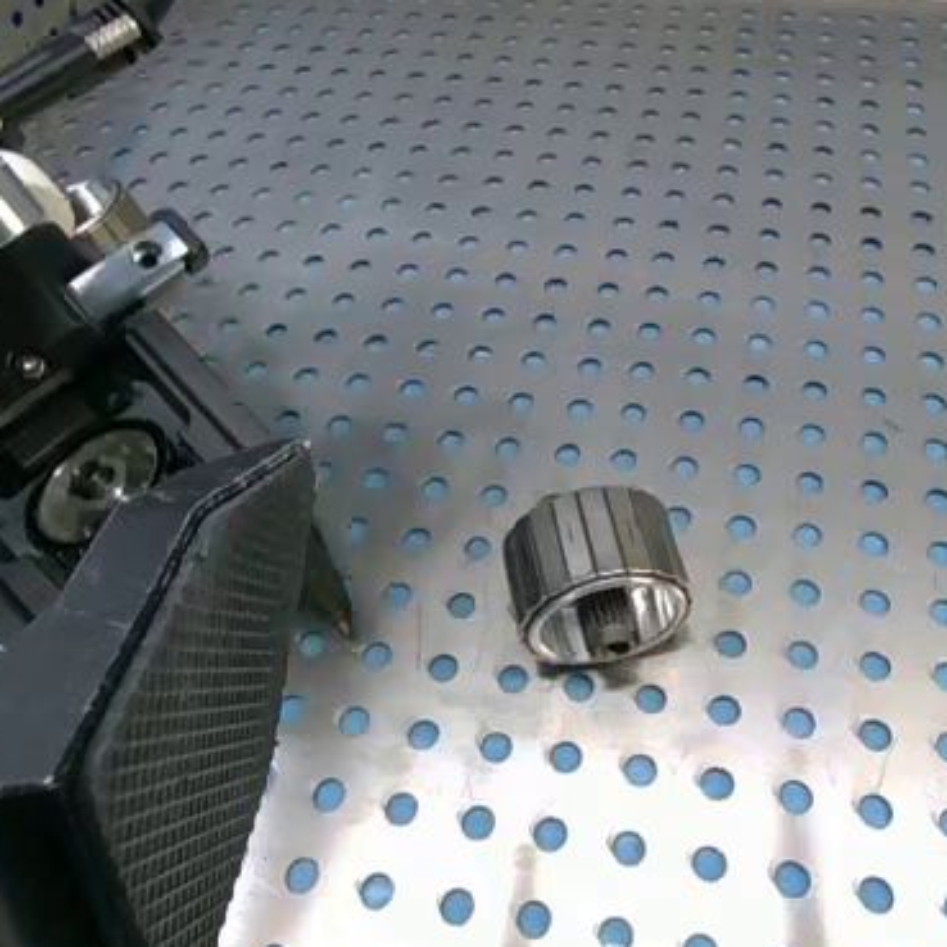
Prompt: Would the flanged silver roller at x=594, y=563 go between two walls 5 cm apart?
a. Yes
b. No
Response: a

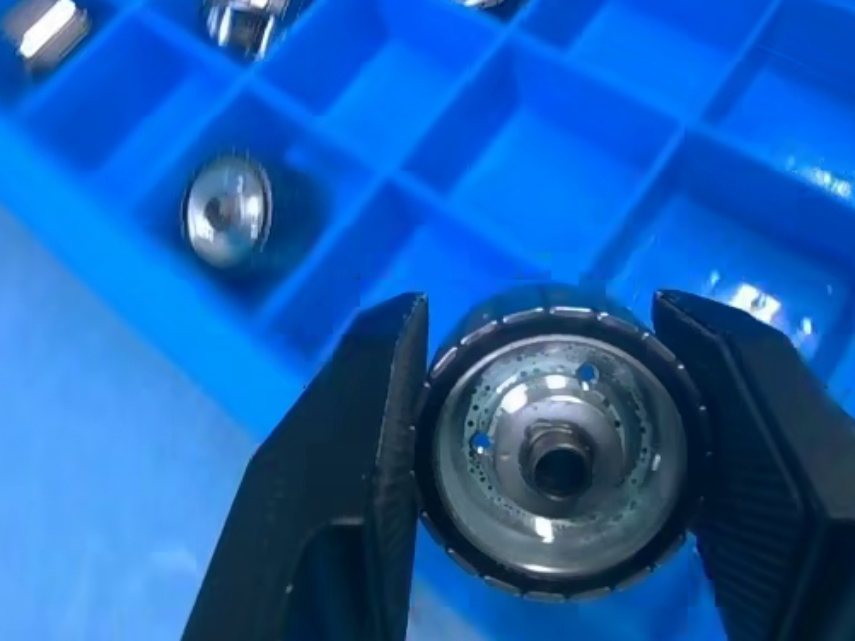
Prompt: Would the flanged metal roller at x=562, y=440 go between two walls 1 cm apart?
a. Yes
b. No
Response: b

